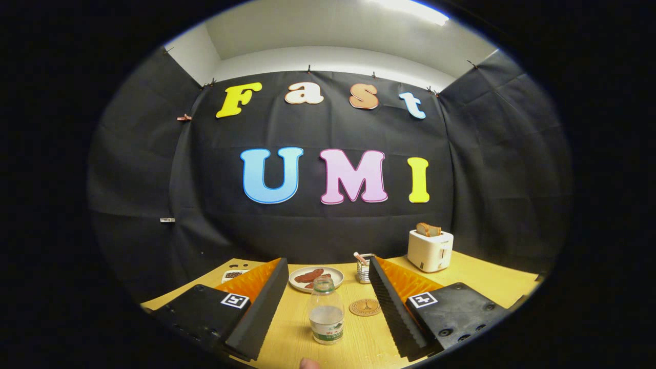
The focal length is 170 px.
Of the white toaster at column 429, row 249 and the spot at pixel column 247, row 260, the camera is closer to the white toaster at column 429, row 249.
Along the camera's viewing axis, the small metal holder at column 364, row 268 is 0.48 metres out.
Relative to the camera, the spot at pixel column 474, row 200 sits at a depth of 0.80 metres.
